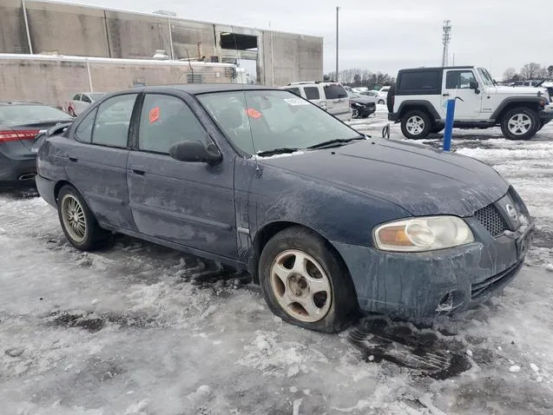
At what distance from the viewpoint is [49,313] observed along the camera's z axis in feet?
11.1

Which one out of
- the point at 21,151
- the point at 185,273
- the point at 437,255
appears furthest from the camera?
the point at 21,151

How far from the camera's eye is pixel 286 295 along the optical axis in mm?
3012

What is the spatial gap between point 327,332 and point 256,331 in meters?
0.47

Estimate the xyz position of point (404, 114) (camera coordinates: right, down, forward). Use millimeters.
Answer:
(3740, -2717, 13293)

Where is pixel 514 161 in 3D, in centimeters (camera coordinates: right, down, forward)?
(463, -89, 888)

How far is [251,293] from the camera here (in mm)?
3539

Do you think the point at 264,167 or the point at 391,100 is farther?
the point at 391,100

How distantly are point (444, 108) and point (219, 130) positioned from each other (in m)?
10.8

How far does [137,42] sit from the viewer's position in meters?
35.1

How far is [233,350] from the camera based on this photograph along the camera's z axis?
279 centimetres

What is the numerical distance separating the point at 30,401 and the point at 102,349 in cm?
52

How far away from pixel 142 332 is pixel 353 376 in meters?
1.44

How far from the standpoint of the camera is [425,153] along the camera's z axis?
11.4 feet

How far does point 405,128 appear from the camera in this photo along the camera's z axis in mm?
13356

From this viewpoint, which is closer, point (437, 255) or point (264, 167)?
point (437, 255)

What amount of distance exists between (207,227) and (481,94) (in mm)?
11101

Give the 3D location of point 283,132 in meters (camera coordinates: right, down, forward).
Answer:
(0.05, -0.59, 3.60)

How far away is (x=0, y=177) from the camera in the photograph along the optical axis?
7156 mm

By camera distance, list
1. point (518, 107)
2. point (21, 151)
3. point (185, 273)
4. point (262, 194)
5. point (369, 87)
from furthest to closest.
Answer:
point (369, 87)
point (518, 107)
point (21, 151)
point (185, 273)
point (262, 194)

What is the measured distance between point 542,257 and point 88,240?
422cm

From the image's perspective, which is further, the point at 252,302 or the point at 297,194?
the point at 252,302

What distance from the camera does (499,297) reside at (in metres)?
3.27
